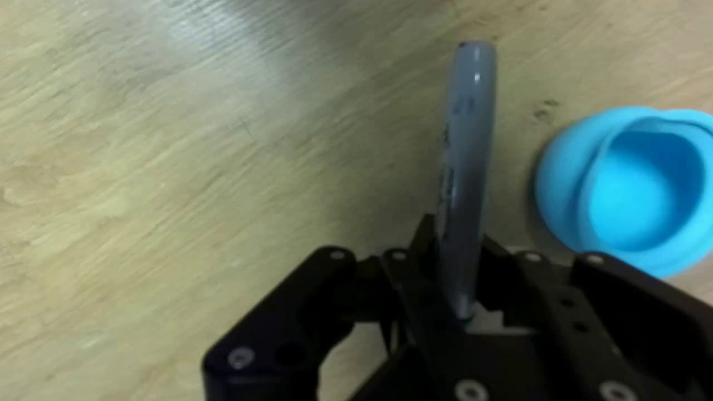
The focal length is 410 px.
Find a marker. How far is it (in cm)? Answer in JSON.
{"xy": [468, 140], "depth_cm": 11.6}
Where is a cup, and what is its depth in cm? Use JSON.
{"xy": [562, 184], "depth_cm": 25.0}
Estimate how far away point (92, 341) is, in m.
0.29
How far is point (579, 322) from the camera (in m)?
0.09
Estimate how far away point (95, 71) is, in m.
0.24
